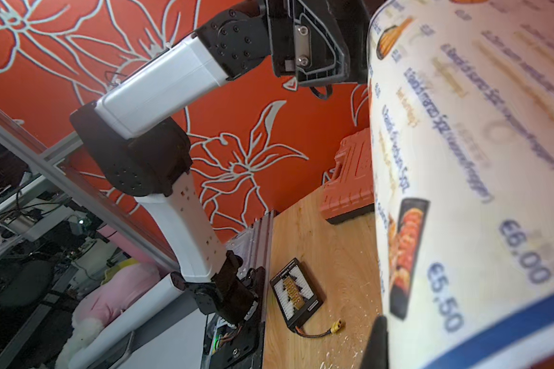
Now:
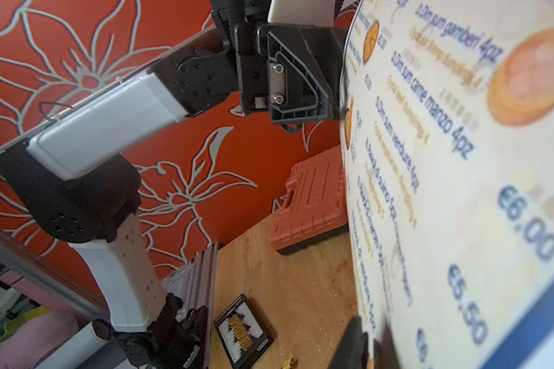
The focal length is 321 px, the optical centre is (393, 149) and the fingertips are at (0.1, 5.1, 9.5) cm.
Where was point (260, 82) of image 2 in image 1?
[289, 45]
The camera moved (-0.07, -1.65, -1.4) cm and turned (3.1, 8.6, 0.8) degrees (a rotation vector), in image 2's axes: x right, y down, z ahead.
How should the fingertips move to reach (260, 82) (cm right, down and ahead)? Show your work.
Same point in image 1: (289, 45)
Lens distortion: small, but non-square pixels can throw off triangulation
Depth: about 26.4 cm
Right of the camera: about -10.9 cm
Down from the camera: about -5.1 cm
From the fingertips = (right, down, depth) - fingertips = (-10.9, -5.1, 26.4) - (0.1, 5.1, 9.5) = (-11.0, -10.2, 16.9) cm
Is that point where the fingertips would close? no
